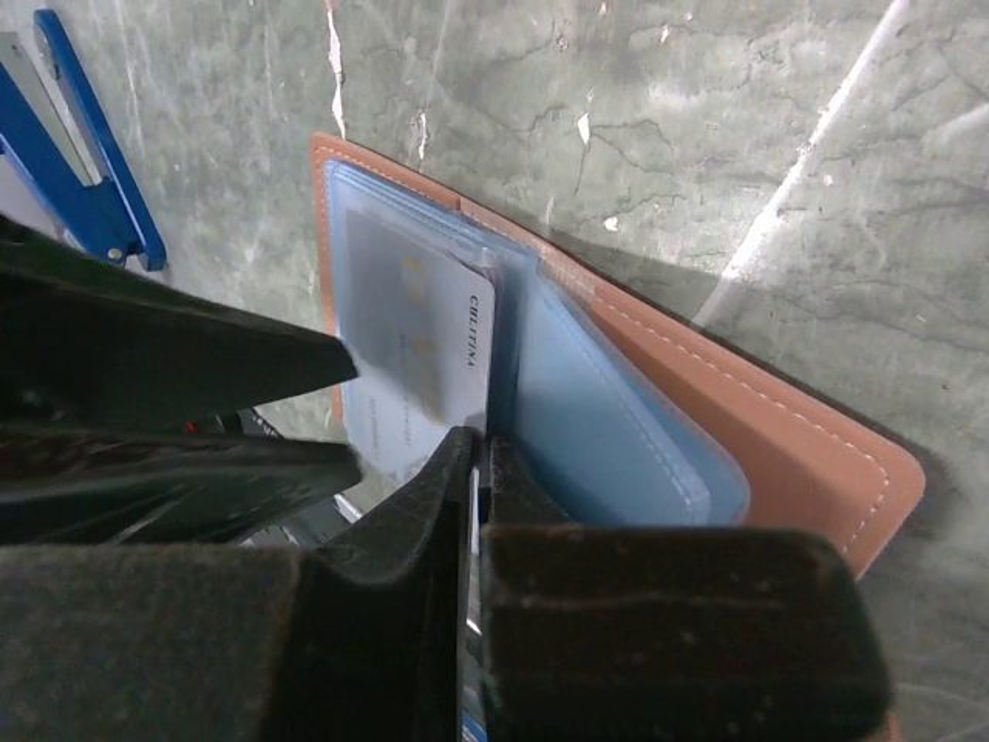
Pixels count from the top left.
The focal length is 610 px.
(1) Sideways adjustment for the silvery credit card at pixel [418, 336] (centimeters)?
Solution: From here, 1.9 cm to the left.
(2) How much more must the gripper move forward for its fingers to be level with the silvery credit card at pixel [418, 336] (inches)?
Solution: About 0.9 in.
